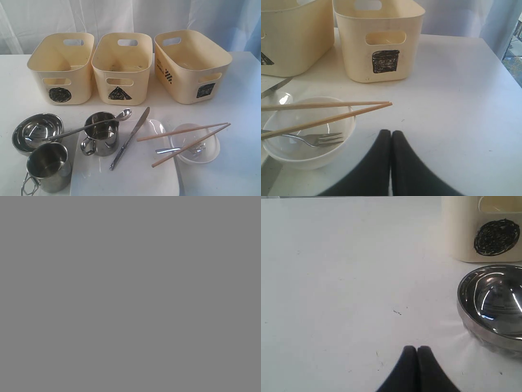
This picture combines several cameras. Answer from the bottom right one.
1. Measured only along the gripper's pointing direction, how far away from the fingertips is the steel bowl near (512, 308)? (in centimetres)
Around 14.1 cm to go.
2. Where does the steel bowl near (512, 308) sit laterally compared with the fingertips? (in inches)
Roughly 4.2 in to the right for the steel bowl near (512, 308).
